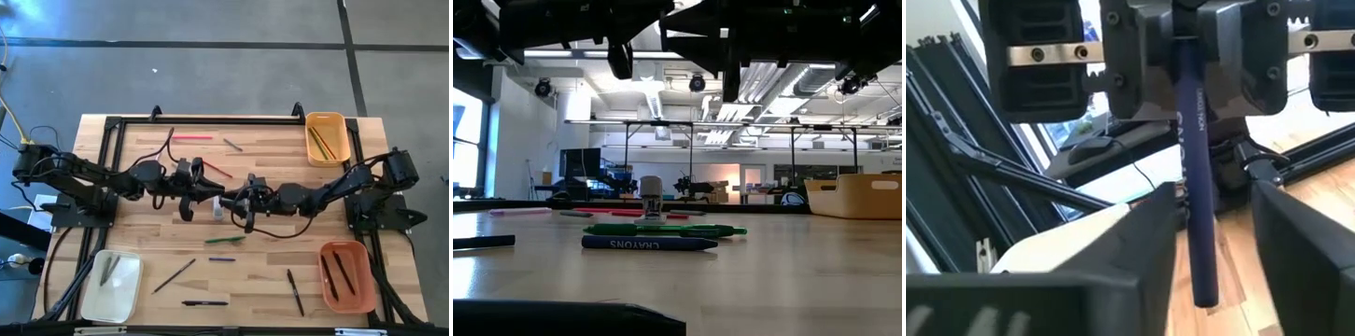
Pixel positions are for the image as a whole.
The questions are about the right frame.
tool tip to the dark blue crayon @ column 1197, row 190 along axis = 0.8 cm
